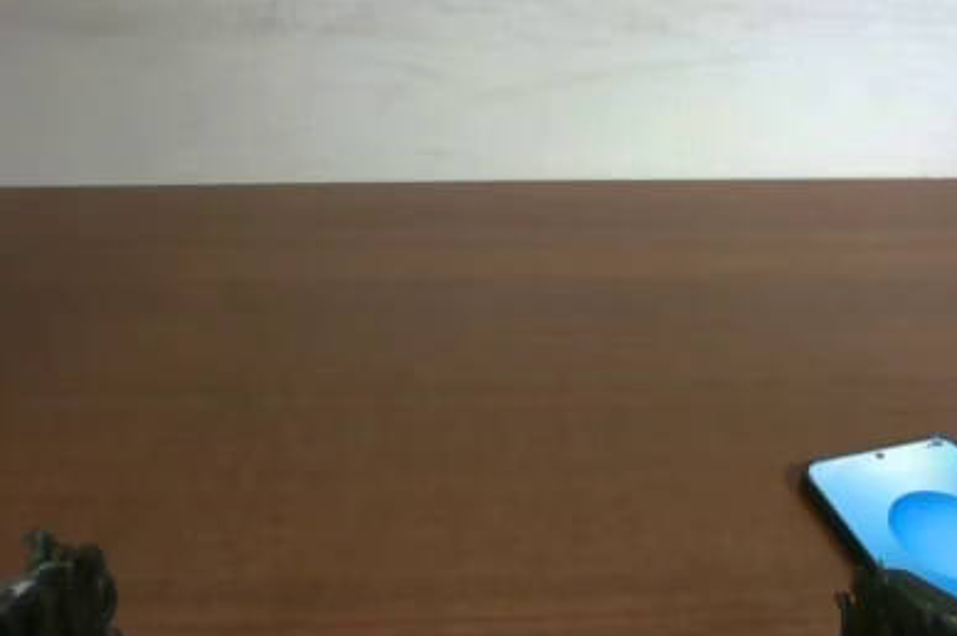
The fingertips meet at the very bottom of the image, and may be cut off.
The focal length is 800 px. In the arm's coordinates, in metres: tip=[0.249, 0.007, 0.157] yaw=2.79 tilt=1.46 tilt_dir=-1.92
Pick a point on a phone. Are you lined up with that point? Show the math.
Phone: at (928, 518)
Going straight down, the gripper lands: below the picture
Error right in the picture: about 0.171 m
Error up in the picture: about 0.167 m
Picture right, in the arm's axes = (cos(yaw), sin(yaw)) = (cos(2.79), sin(2.79)) = (-0.939, 0.344)
Picture up, in the arm's axes = (-sin(yaw), cos(yaw)) = (-0.344, -0.939)
Move = error right * picture right + error up * picture up = 0.171 * (-0.939, 0.344) + 0.167 * (-0.344, -0.939) = (-0.218, -0.098) m
Goal = tip + move = (0.249, 0.007) + (-0.218, -0.098) = (0.031, -0.091) m
Distance to move = sqrt((-0.218)^2 + (-0.098)^2) = 0.239 m
Lined up (within 0.02 m)? 0.239 >= 0.02, so no
